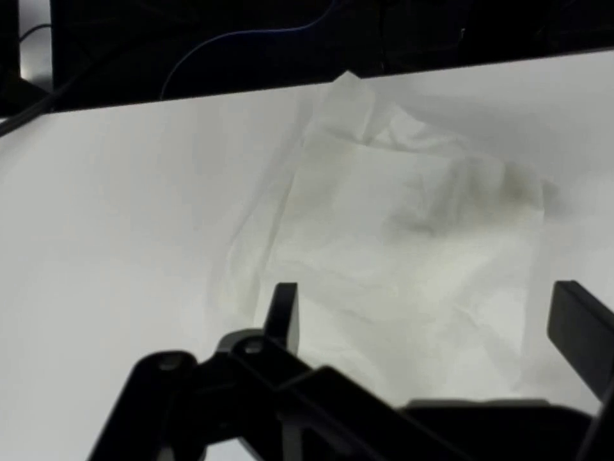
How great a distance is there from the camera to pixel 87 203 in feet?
0.79

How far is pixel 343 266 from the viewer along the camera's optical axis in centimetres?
21.6

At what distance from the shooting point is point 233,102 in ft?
0.75

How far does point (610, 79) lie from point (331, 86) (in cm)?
12.3

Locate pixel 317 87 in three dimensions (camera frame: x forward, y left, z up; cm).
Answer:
(22.3, -0.5, 6.8)

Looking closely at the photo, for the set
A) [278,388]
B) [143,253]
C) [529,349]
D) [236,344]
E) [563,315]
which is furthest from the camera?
[143,253]

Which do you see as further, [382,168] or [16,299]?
[16,299]

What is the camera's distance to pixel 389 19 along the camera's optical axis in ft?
3.45

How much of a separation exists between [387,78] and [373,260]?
8.5 cm

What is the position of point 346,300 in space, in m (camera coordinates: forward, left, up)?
(0.214, -0.018, -0.032)

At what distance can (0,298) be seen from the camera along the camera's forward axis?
0.815 feet

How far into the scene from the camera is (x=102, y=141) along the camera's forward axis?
0.24 m

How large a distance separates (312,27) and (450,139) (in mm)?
991

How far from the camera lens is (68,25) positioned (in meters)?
1.24

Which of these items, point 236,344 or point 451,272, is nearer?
point 236,344

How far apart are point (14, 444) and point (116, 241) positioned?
112 mm

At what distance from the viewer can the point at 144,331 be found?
0.23 metres
